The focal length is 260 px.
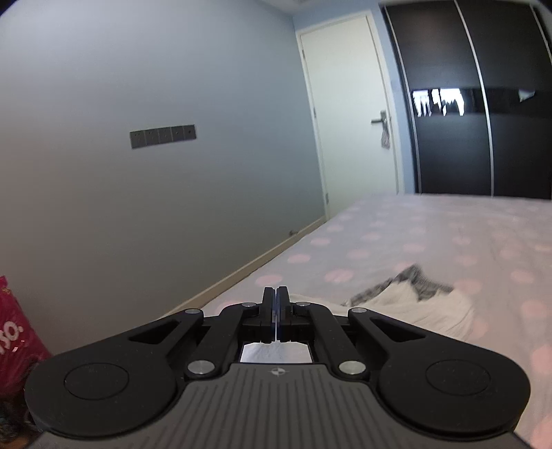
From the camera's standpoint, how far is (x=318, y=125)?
8.030 feet

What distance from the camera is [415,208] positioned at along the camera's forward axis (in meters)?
1.12

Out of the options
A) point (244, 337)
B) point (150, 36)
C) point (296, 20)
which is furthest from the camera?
point (296, 20)

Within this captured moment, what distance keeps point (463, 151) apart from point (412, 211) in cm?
136.5

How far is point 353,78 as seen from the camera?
6.733 feet

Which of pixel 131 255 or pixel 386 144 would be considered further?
pixel 386 144

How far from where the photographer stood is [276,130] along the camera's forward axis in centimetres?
199.5

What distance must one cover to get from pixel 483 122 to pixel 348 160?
4.562 ft

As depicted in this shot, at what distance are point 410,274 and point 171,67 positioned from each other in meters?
1.55

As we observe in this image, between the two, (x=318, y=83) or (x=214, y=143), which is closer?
(x=214, y=143)

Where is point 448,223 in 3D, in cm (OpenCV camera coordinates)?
(66.7, -3.2, 86.2)

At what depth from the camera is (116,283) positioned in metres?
1.07

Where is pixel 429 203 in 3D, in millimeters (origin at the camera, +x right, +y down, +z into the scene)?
(771, -145, 1169)

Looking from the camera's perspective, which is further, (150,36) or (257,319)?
(150,36)

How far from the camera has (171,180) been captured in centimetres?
130.7

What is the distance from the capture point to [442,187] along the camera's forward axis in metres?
1.98

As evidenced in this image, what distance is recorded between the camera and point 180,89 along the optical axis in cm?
126.7

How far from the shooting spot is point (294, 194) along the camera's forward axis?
2.25 meters

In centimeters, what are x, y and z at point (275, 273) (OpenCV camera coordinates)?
(-1.0, 11.9, 72.9)

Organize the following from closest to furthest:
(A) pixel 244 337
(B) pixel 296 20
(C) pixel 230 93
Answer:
(A) pixel 244 337, (C) pixel 230 93, (B) pixel 296 20

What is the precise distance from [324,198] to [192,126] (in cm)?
165.1

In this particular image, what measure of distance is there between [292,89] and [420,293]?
2.23 metres
